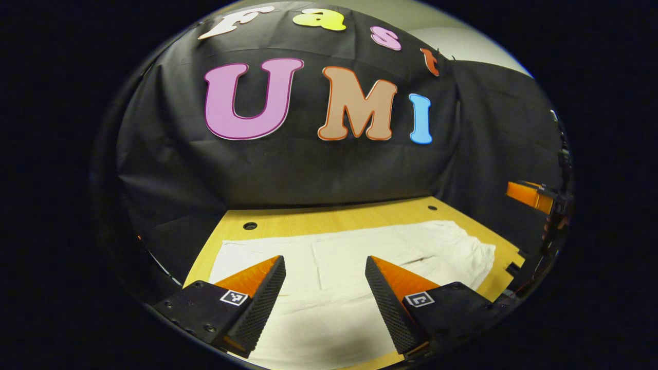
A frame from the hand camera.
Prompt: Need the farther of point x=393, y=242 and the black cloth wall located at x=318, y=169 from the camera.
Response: The black cloth wall located at x=318, y=169.

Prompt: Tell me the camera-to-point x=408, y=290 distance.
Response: 8.1 cm.

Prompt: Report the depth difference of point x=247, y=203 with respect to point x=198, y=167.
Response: 14.9 cm.

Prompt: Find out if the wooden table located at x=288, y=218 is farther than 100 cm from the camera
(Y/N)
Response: N.

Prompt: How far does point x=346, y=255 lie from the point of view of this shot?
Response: 43.2 cm.

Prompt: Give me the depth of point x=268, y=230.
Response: 52.5 cm.

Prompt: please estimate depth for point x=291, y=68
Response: 37.4 cm.

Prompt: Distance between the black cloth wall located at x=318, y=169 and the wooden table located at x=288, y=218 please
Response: 24.5 cm.

